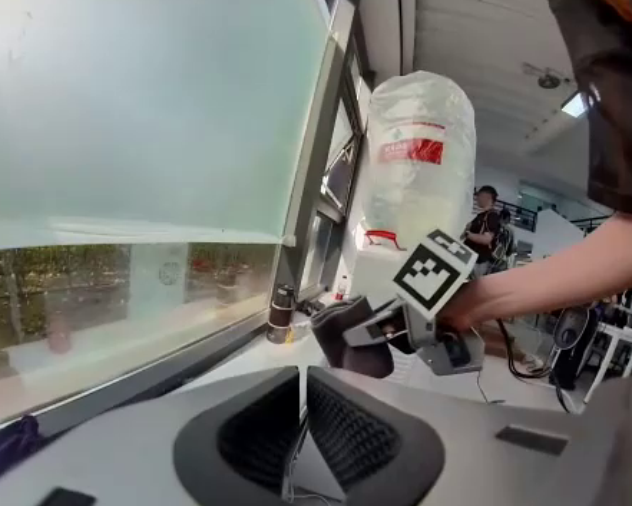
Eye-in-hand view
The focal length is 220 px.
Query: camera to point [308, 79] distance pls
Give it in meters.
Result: about 0.91 m
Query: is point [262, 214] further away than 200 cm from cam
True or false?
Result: false
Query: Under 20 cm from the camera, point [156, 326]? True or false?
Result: false
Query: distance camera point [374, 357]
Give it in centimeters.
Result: about 29 cm
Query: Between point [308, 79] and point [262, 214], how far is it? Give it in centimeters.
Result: about 72 cm
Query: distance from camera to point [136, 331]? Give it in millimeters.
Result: about 477 mm
